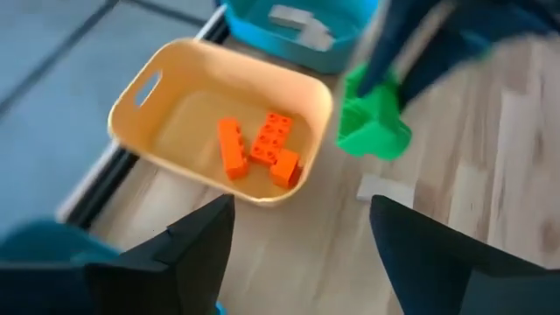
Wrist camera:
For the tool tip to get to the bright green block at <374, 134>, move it 50 millimeters to the right, 8 millimeters up and 84 millimeters forward.
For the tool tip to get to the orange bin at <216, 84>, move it 96 millimeters to the left, 22 millimeters up and 282 millimeters forward.
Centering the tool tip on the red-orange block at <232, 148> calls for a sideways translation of 66 millimeters to the left.
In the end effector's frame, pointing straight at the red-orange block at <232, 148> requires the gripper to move down.
